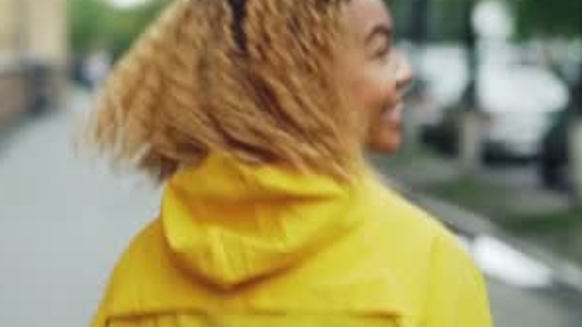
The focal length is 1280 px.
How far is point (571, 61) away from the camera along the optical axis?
61.2 ft

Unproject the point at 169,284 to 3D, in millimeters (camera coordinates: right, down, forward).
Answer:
(-151, 150, 1590)

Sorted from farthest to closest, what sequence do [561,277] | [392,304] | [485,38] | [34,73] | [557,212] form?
[34,73]
[485,38]
[557,212]
[561,277]
[392,304]

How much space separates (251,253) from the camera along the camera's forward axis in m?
1.50

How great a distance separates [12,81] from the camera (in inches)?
1044

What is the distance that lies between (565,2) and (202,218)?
9525mm

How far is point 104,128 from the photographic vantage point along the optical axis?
5.48ft

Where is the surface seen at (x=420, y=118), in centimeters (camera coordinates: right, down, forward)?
(233, -82, 2330)

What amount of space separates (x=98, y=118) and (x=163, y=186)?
13cm

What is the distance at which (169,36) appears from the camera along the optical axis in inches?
62.9

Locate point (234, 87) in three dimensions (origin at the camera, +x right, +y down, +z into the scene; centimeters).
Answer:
(-7, -9, 151)

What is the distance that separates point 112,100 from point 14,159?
58.2 ft

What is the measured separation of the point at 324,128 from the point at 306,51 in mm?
94

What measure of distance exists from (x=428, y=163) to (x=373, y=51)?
55.1 ft

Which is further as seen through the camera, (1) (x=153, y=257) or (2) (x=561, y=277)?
(2) (x=561, y=277)

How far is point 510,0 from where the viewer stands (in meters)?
11.1

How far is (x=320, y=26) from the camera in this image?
1.50 meters

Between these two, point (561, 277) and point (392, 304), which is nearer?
point (392, 304)

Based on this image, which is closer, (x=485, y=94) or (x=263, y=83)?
(x=263, y=83)

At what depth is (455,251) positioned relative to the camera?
1532 millimetres

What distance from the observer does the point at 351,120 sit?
155 centimetres

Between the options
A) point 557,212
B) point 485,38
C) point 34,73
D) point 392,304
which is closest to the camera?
point 392,304

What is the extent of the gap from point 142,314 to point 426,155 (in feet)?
60.1
